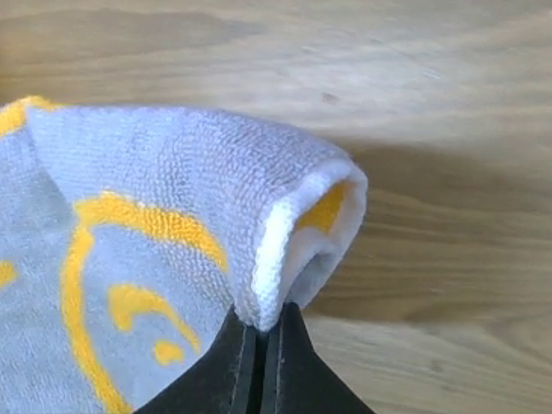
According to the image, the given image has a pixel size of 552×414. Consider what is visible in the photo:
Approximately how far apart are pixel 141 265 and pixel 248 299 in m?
0.061

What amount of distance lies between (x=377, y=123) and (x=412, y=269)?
6.7 cm

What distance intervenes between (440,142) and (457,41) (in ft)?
0.136

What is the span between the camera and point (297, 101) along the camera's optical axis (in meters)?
0.278

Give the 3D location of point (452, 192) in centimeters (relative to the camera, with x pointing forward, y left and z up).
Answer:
(25.2, -7.5, 0.6)

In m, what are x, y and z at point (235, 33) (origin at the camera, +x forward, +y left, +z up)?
(0.288, 0.019, 0.082)

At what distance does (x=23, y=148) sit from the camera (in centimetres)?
18.2

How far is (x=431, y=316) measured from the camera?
0.261 metres

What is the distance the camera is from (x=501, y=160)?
24.2 cm

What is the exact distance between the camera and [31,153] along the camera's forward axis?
7.16 inches

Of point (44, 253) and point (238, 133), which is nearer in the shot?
point (238, 133)

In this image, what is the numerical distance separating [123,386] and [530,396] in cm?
16.8

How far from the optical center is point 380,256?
268 mm

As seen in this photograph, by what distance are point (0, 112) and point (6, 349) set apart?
0.086 meters

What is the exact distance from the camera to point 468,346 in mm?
255

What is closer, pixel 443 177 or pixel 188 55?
pixel 443 177

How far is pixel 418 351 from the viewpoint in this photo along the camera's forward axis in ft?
0.871

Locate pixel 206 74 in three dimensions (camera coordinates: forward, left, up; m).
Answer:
(0.297, 0.034, 0.065)

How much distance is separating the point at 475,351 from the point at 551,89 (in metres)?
0.113

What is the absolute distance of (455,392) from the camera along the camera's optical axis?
260mm

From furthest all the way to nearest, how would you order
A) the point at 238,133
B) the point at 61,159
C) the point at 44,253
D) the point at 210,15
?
the point at 210,15 > the point at 44,253 > the point at 61,159 > the point at 238,133

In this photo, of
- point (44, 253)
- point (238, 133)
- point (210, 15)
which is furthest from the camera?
point (210, 15)

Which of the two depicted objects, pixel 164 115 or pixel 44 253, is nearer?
pixel 164 115
